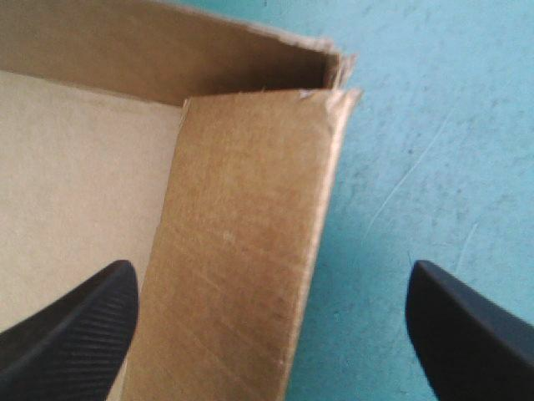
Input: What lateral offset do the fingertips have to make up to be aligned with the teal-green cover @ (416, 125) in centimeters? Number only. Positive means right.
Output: +7.7
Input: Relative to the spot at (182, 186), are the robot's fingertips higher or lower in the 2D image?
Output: lower
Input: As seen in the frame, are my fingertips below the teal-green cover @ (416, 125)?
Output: yes
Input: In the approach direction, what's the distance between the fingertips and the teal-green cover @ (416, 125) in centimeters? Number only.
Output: 11.1
